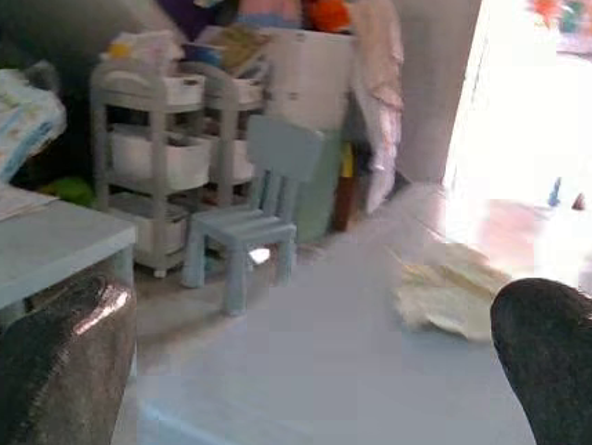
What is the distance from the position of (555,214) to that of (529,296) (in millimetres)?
883

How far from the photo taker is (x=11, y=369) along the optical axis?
0.214 feet

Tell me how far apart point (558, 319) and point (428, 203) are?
79.2 centimetres

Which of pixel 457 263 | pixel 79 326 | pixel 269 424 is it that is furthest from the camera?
pixel 457 263

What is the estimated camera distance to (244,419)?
30.9 cm

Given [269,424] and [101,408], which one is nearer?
[101,408]

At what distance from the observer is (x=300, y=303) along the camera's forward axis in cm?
46.1

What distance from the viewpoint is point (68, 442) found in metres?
0.067

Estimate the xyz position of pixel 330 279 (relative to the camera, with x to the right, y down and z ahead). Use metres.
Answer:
(0.031, 0.053, 0.516)

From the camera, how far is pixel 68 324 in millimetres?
74

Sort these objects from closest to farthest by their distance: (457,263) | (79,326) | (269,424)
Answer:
(79,326)
(269,424)
(457,263)

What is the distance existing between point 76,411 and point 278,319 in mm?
364

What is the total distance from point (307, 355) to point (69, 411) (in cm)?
32.6

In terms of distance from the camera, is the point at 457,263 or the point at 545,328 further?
the point at 457,263

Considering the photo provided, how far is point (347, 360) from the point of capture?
385 millimetres

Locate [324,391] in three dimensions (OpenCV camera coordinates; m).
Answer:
(0.017, 0.106, 0.345)

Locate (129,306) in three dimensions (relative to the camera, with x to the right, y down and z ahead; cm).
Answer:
(-2.9, 1.4, 9.5)

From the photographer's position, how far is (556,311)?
88 mm

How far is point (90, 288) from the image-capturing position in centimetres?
8.8

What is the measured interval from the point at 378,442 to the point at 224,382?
100 millimetres

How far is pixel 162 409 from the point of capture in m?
0.303

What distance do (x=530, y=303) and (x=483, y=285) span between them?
0.395 metres
